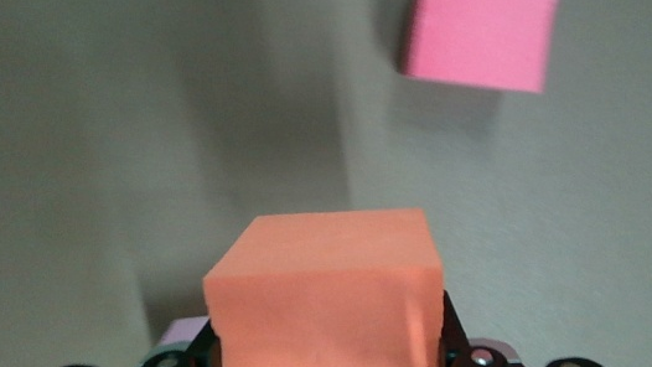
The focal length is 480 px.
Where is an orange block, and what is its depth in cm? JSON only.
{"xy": [326, 314], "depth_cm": 12.2}
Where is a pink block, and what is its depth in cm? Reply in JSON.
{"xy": [486, 1], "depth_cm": 21.1}
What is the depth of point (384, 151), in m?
0.278
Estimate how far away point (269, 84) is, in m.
0.273
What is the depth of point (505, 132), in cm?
27.9
